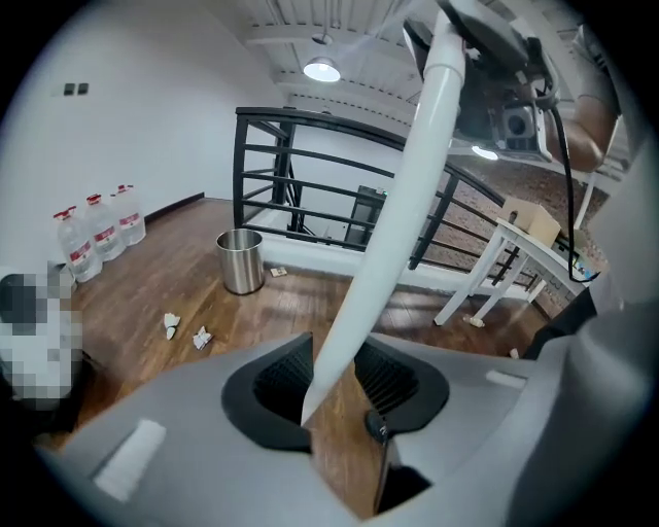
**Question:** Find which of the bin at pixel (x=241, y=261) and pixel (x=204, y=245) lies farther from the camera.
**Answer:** pixel (x=204, y=245)

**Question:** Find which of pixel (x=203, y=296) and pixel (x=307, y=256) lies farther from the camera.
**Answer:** pixel (x=307, y=256)

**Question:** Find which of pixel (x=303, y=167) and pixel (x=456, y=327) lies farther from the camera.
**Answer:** pixel (x=303, y=167)

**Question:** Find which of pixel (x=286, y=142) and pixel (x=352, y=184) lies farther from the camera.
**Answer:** pixel (x=352, y=184)

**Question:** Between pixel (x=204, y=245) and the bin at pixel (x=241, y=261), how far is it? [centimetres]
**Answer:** 70.3

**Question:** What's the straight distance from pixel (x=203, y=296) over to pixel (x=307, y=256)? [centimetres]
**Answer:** 70.8

